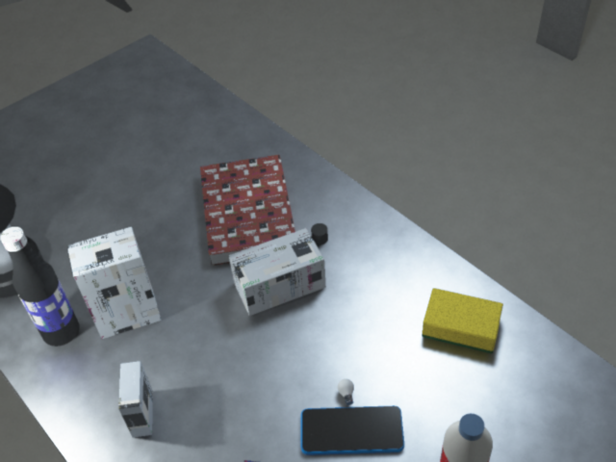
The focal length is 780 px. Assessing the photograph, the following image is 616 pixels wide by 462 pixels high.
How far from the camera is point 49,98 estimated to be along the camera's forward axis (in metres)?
1.637

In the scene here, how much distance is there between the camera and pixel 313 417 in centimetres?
110.4

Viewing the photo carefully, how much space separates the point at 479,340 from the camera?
1151 mm

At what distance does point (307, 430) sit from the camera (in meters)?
1.091

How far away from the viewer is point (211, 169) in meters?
1.425

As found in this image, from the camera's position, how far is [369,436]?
1.080m

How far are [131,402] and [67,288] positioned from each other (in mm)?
324

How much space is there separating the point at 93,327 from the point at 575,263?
159.7 cm

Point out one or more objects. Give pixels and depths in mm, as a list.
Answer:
- cap (320, 234): 1310 mm
- box (136, 398): 1052 mm
- bottle (467, 441): 939 mm

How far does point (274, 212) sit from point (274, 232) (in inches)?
1.85

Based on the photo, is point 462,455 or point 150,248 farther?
point 150,248

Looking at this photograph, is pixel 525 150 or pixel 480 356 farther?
pixel 525 150

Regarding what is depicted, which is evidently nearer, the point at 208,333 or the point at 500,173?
the point at 208,333

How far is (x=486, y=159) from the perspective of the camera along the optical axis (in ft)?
8.741

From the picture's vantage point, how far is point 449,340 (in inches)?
46.29

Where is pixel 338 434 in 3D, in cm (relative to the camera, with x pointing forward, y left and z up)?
(108.5, -4.2, -28.5)

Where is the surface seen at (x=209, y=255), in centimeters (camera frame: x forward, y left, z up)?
(132.6, 16.9, -4.2)

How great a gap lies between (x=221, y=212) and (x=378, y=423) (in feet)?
1.550
